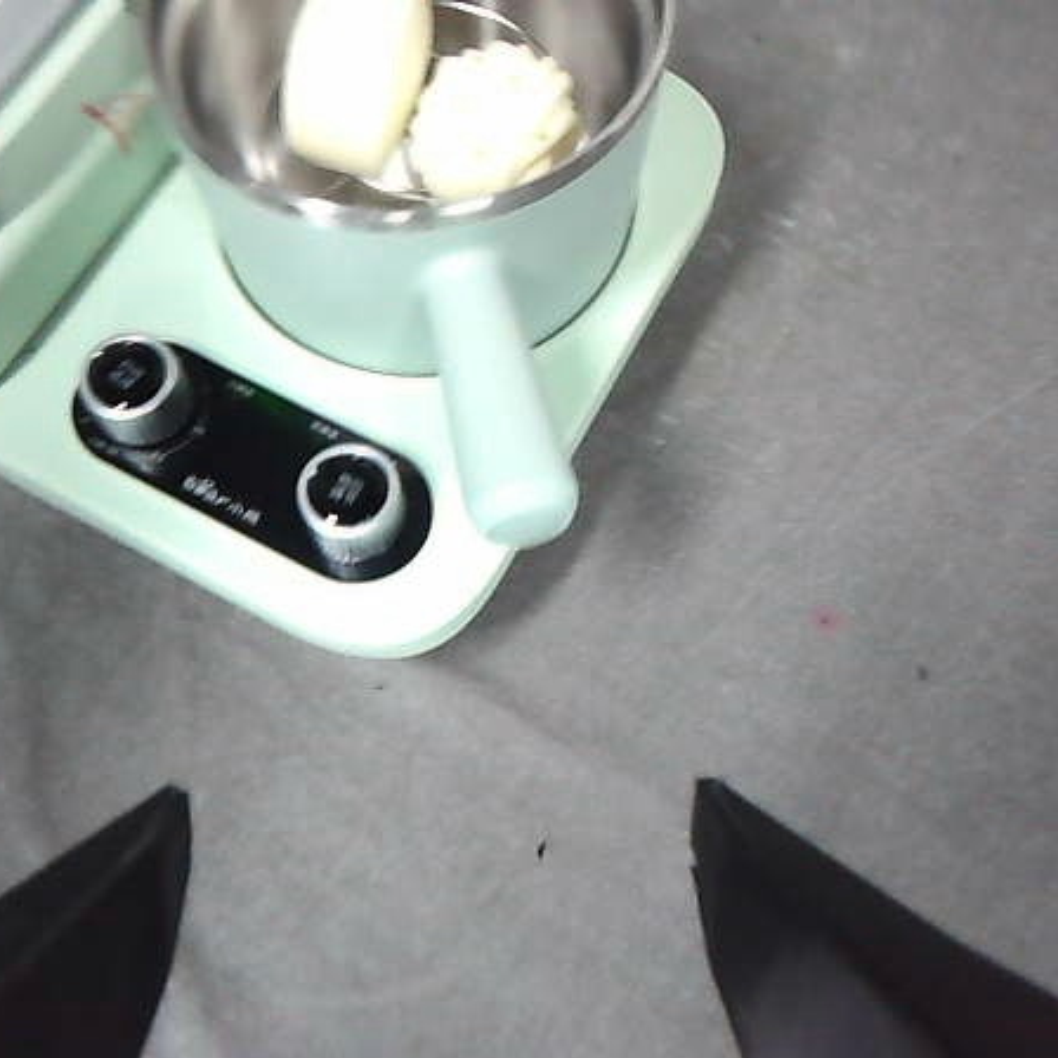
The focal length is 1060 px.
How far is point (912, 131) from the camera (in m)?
0.46
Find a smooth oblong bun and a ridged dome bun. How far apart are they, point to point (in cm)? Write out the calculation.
Smooth oblong bun: at (355, 79), depth ≈ 32.3 cm
Ridged dome bun: at (490, 114), depth ≈ 32.6 cm
Offset in the image plane ≈ 4.2 cm
Depth offset = 32.6 - 32.3 = 0.3 cm
Total distance = √(offset in the image plane² + depth offset²) = √(4.2² + 0.3²) = 4.2 cm
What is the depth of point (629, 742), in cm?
37.6
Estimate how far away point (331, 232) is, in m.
0.30
